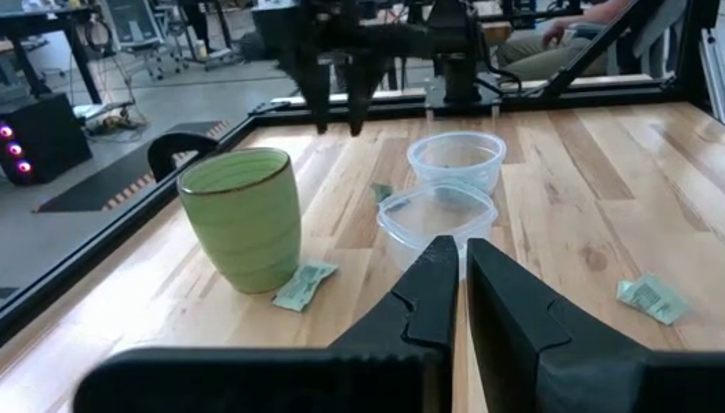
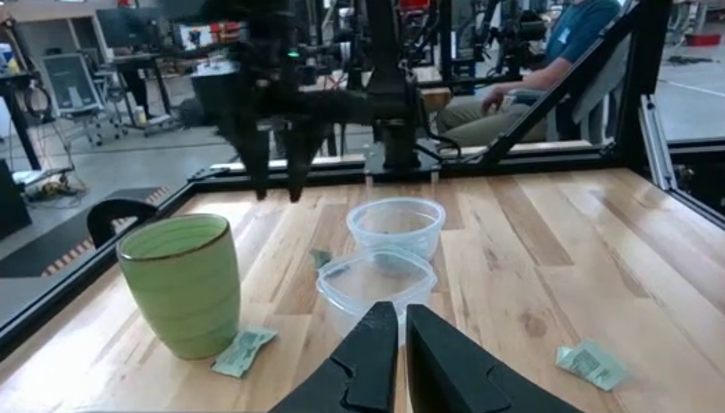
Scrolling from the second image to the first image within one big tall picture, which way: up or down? down
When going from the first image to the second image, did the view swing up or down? up
